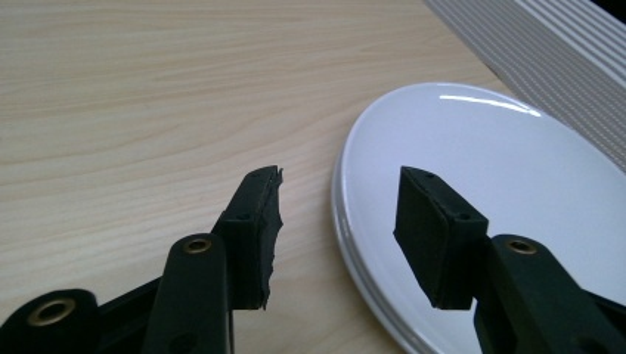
Question: camera to point [480, 109] distance pls
Write numbers in words.
Answer: Twenty-five centimetres

Question: camera to point [350, 242] distance pls
Write numbers in words.
Answer: Sixteen centimetres

Question: camera to point [442, 39] distance pls
Write numbers in words.
Answer: Thirty-four centimetres

Question: camera to point [358, 235] distance pls
Write numbers in words.
Answer: Sixteen centimetres

